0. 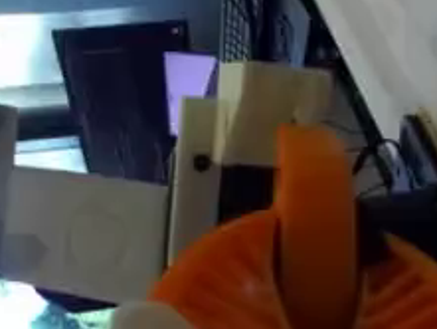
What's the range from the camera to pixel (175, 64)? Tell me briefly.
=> The depth of pixel (175, 64) is 188.8 cm.
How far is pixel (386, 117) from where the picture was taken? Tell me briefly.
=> The range from the camera to pixel (386, 117) is 61.9 cm.
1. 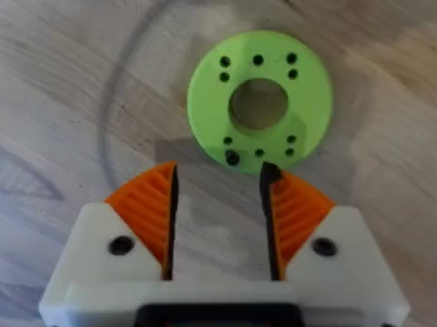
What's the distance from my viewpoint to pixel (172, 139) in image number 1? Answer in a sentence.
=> Along the camera's viewing axis, pixel (172, 139) in image number 1 is 23.4 cm out.
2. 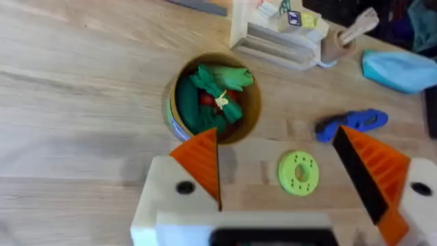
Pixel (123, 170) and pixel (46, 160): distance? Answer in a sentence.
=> The actual distance between pixel (123, 170) and pixel (46, 160) is close to 10.2 cm.
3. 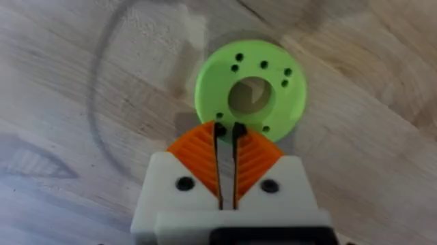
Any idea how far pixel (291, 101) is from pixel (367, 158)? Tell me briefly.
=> From pixel (291, 101) to pixel (367, 158) it is 10.8 cm.
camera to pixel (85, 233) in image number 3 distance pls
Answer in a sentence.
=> Pixel (85, 233) in image number 3 is at a depth of 26.1 cm.
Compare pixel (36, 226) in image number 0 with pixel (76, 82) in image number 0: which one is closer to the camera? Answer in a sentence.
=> For pixel (36, 226) in image number 0 versus pixel (76, 82) in image number 0, closer to the camera is pixel (36, 226) in image number 0.
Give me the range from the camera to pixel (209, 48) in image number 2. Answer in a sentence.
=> The distance from the camera to pixel (209, 48) in image number 2 is 46.6 cm.
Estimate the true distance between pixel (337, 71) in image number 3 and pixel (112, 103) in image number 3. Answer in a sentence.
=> The segment joining pixel (337, 71) in image number 3 and pixel (112, 103) in image number 3 has a length of 19.0 cm.
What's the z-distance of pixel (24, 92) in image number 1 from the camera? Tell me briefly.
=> Pixel (24, 92) in image number 1 sits 22.6 cm from the camera.
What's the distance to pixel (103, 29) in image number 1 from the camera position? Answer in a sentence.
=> Judging by eye, pixel (103, 29) in image number 1 is 20.7 cm from the camera.
